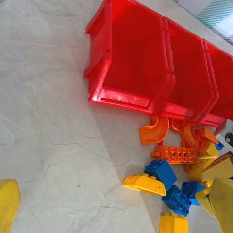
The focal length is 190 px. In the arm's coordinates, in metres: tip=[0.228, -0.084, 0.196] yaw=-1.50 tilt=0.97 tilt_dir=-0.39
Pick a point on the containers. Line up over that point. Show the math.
Containers: pixel (120, 98)
Spot straight below the gripper: (34, 191)
Error right in the picture ≈ 0.100 m
Error up in the picture ≈ 0.134 m
Picture right, in the arm's axes = (cos(yaw), sin(yaw)) = (cos(-1.50), sin(-1.50)) = (0.071, -0.997)
Picture up, in the arm's axes = (-sin(yaw), cos(yaw)) = (0.997, 0.071)
Move = error right * picture right + error up * picture up = 0.100 * (0.071, -0.997) + 0.134 * (0.997, 0.071) = (0.141, -0.090) m
New position = tip + move = (0.228, -0.084) + (0.141, -0.090) = (0.369, -0.174) m
Length of the move = sqrt(0.141^2 + (-0.090)^2) = 0.167 m
Lined up already (within 0.02 m)? 0.167 >= 0.02, so no
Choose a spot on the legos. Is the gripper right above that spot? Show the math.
Legos: pixel (176, 154)
Spot straight below the gripper: (34, 191)
Error right in the picture ≈ 0.237 m
Error up in the picture ≈ 0.063 m
Picture right, in the arm's axes = (cos(yaw), sin(yaw)) = (cos(-1.50), sin(-1.50)) = (0.071, -0.997)
Picture up, in the arm's axes = (-sin(yaw), cos(yaw)) = (0.997, 0.071)
Move = error right * picture right + error up * picture up = 0.237 * (0.071, -0.997) + 0.063 * (0.997, 0.071) = (0.080, -0.232) m
New position = tip + move = (0.228, -0.084) + (0.080, -0.232) = (0.308, -0.316) m
Length of the move = sqrt(0.080^2 + (-0.232)^2) = 0.245 m
Lined up (within 0.02 m)? 0.245 >= 0.02, so no
